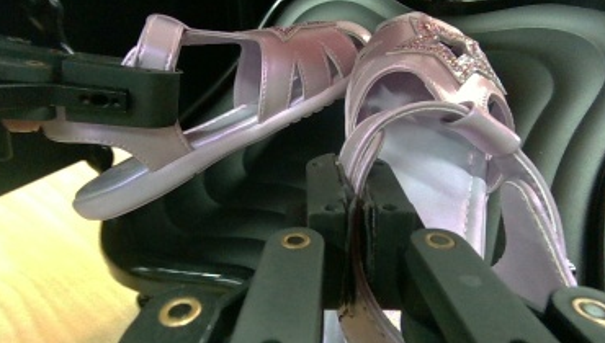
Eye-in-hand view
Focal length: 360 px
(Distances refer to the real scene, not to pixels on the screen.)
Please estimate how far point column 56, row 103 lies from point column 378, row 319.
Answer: 131mm
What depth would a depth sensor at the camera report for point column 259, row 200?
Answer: 220mm
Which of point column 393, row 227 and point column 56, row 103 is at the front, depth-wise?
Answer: point column 393, row 227
